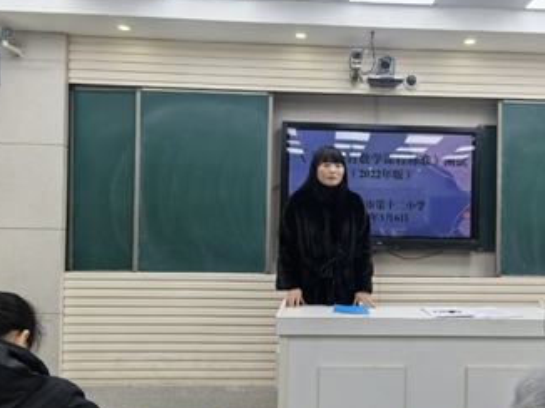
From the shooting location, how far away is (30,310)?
1528mm

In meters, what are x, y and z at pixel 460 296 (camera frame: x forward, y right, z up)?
(4.03, 1.50, -0.74)

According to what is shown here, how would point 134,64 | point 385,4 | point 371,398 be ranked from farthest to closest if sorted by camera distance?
point 134,64 → point 385,4 → point 371,398

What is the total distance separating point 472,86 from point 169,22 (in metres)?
2.32

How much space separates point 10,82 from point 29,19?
54 cm

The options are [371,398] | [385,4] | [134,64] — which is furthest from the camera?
[134,64]

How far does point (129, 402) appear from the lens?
3852 millimetres

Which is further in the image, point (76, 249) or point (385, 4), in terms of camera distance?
point (76, 249)

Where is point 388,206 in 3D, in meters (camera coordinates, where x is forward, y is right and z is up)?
(4.17, 0.94, -0.02)

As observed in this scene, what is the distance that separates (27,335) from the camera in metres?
1.51

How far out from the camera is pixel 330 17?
371 centimetres

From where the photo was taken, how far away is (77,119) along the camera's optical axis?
4392 mm

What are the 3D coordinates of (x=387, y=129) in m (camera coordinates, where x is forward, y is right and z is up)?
(4.16, 0.92, 0.59)

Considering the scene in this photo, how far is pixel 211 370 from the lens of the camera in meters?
4.21

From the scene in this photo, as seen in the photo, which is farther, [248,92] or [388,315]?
[248,92]

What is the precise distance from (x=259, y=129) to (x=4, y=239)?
6.77ft

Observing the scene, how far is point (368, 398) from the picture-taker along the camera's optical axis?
243cm

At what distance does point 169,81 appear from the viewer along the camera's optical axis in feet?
14.1

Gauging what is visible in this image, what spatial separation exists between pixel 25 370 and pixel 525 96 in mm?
3981

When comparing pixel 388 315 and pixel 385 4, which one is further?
pixel 385 4

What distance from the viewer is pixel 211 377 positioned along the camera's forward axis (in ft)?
13.8

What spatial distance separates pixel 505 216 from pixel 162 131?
279 cm

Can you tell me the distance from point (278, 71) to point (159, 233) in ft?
5.15
